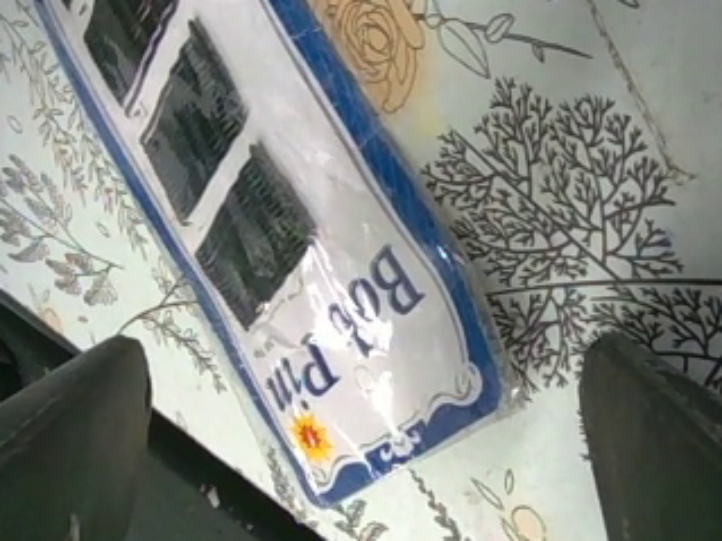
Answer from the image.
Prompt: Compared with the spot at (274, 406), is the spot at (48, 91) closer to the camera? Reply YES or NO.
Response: NO

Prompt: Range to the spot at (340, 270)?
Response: 18.8 cm

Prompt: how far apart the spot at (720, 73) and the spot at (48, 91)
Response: 18.6 cm

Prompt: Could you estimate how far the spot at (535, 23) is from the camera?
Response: 14.3 cm

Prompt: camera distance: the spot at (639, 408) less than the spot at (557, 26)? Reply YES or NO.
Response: YES

